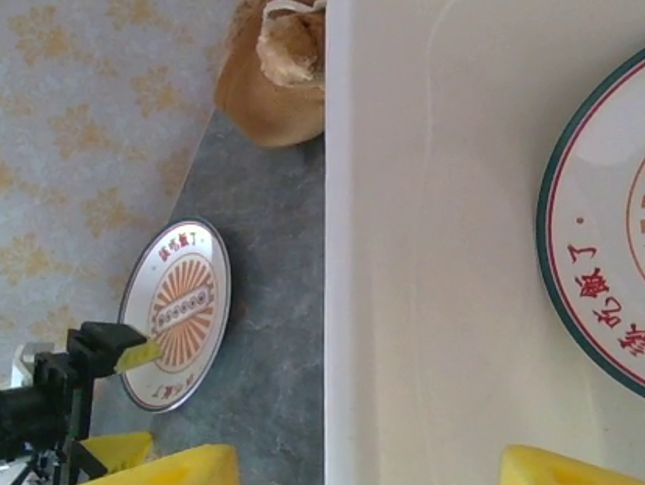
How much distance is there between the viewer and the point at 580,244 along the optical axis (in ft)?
0.934

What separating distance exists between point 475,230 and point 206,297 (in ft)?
1.125

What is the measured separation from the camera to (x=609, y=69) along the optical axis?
0.293m

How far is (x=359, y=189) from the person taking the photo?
0.684 feet

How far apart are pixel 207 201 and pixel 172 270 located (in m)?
0.076

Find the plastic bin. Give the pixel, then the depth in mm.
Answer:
(408, 187), 229 mm

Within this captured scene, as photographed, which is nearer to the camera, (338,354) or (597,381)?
(338,354)

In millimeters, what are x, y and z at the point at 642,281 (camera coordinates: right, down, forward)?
(145, 18, 265)

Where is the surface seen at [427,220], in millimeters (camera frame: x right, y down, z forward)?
(41, -8, 234)

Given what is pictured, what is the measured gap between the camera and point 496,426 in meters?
0.232

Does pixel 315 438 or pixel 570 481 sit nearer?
pixel 570 481

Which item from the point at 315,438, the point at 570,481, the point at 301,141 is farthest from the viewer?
the point at 301,141

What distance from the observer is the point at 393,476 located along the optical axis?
18.3cm

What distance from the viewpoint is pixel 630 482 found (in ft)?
0.244

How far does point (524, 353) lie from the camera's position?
0.875 ft

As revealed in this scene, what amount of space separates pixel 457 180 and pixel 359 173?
0.067 meters

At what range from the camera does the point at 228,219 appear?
0.571 m

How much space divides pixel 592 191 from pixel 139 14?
20.74 inches
